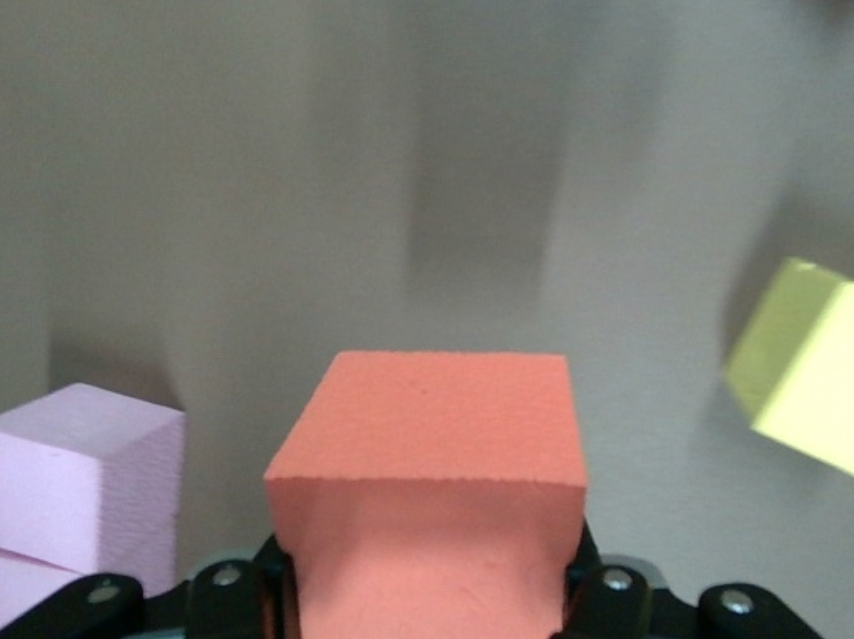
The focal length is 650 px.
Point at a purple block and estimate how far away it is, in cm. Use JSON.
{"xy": [79, 466], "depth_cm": 28.0}
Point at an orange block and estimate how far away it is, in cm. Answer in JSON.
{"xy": [427, 481], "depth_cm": 11.5}
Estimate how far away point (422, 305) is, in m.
0.301
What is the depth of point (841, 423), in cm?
21.6
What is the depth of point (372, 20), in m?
0.279
